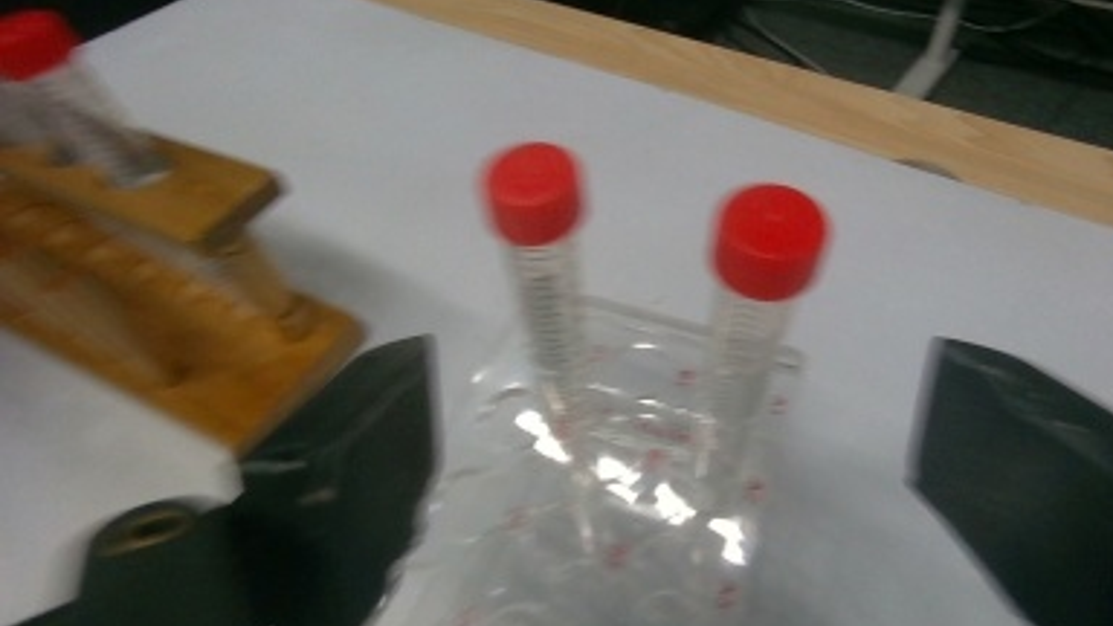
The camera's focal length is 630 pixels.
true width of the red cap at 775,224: 1.8 cm.
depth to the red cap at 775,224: 11.2 cm.
